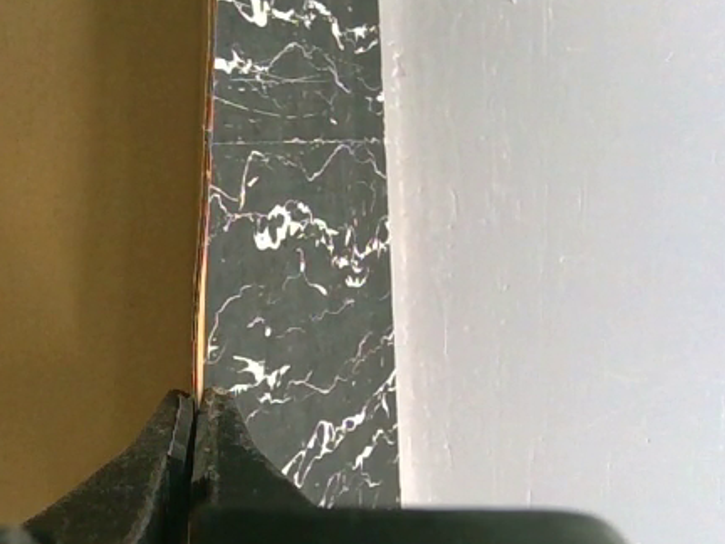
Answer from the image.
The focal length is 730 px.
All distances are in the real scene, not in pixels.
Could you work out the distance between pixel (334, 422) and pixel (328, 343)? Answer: 0.060m
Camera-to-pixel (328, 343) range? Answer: 0.515m
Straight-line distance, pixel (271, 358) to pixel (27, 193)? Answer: 0.288m
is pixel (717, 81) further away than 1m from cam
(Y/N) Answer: N
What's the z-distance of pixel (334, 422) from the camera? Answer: 0.528m
